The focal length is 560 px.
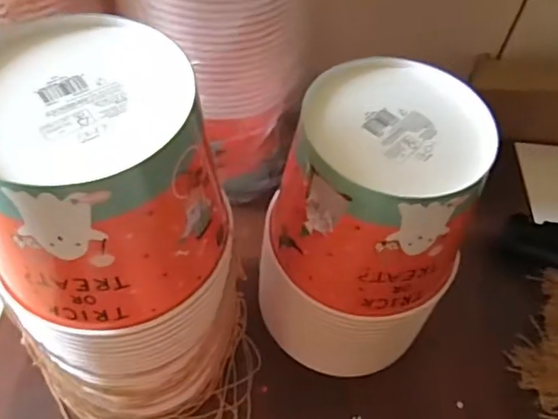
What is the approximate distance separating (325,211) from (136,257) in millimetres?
130

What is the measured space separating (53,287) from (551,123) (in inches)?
25.86

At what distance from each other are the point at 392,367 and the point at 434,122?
258 mm

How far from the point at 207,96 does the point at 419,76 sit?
189 millimetres

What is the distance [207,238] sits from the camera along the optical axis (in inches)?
14.37

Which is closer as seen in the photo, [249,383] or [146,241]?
[146,241]

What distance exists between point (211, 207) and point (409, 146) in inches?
5.47

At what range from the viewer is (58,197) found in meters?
0.267

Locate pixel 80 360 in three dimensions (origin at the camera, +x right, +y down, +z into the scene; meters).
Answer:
(-0.142, 0.108, 0.397)

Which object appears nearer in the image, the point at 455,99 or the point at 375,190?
the point at 375,190

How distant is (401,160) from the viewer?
36.7 centimetres

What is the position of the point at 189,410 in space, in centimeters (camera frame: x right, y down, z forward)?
(-8.0, 17.9, 49.7)

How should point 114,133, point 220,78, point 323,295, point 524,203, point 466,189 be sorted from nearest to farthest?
point 114,133 < point 466,189 < point 323,295 < point 220,78 < point 524,203

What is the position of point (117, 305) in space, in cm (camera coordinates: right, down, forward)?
(-9.9, 5.9, 34.2)

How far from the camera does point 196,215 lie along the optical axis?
33.5 centimetres

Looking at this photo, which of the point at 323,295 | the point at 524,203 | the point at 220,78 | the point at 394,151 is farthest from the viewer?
the point at 524,203

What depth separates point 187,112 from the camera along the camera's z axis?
0.294 metres

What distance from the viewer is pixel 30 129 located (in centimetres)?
29.2

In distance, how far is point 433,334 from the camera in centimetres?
55.8

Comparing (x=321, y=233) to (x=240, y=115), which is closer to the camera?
(x=321, y=233)

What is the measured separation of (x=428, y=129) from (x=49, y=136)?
0.244 m

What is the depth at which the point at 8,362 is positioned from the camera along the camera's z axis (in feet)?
1.684

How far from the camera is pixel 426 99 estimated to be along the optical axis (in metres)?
0.402
